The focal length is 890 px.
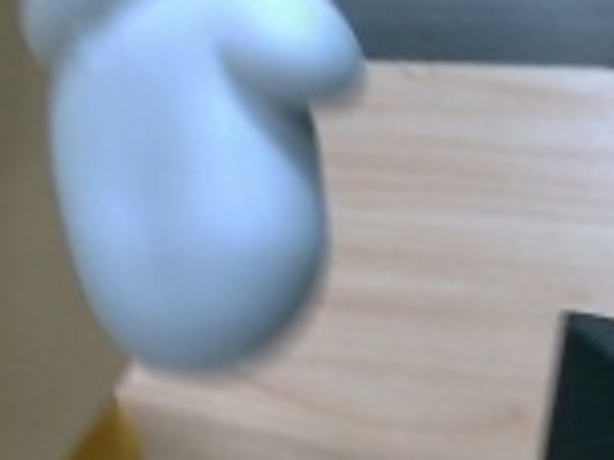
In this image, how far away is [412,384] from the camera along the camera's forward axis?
30.4 cm

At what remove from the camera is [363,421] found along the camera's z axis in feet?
0.955

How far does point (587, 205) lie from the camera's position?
38.4cm

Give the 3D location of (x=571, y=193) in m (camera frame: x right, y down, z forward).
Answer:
(0.108, -0.014, 0.391)

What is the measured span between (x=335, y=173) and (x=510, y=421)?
15.4cm

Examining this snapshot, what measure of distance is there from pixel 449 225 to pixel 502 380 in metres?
0.086

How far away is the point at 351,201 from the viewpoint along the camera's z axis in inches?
15.34

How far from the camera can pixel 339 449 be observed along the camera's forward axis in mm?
282

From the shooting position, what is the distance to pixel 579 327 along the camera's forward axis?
0.096m

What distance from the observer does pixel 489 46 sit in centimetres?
175.9

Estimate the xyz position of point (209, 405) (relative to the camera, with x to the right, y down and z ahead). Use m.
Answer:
(-0.033, 0.060, 0.296)

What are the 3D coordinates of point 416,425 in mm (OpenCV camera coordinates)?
(35, 64, 290)

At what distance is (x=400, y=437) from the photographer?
286 mm

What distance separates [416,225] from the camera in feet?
1.229

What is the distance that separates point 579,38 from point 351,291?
5.089 feet
